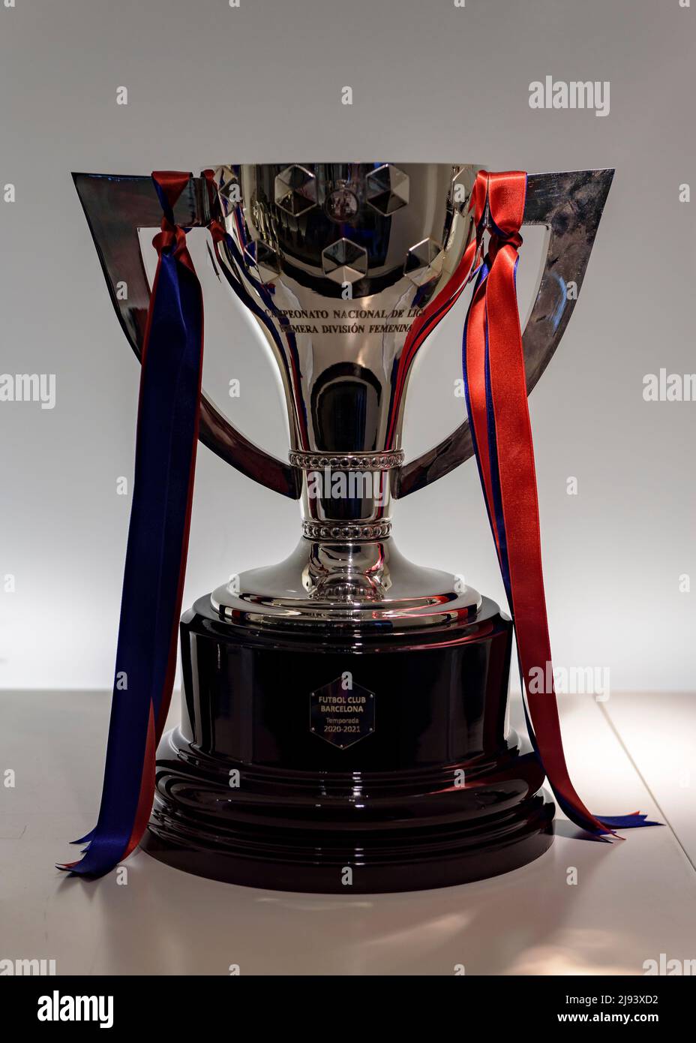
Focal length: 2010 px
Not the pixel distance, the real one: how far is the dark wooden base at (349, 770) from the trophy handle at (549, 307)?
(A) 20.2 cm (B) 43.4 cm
(B) 43.4 cm
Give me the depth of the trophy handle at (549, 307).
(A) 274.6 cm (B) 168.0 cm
(B) 168.0 cm
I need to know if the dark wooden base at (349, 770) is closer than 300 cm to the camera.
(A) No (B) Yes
(B) Yes
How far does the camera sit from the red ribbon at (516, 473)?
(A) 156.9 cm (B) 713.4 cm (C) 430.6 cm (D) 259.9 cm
(A) 156.9 cm
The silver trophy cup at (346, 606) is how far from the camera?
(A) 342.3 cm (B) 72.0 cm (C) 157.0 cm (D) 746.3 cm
(C) 157.0 cm
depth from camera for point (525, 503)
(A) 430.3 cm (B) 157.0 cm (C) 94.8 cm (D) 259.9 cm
(B) 157.0 cm
